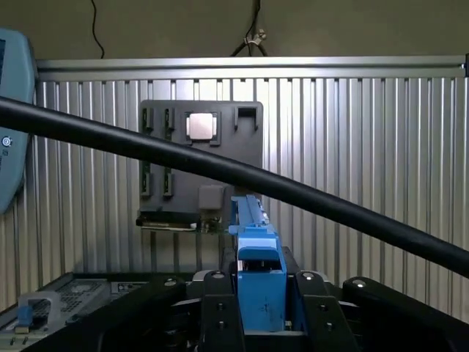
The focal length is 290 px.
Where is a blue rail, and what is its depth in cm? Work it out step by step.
Location: (260, 281)
Edges: (238, 266), (283, 260)
Span in pixels = √((283 − 238)² + (266 − 260)²) = 45 px
Physical span ≈ 1.9 cm
Depth = focal length × physical span / span in pixels = 290 × 1.9 / 45 = 12.2 cm
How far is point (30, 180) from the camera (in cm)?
49.4
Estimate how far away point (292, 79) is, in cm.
49.1
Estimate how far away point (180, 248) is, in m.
0.50
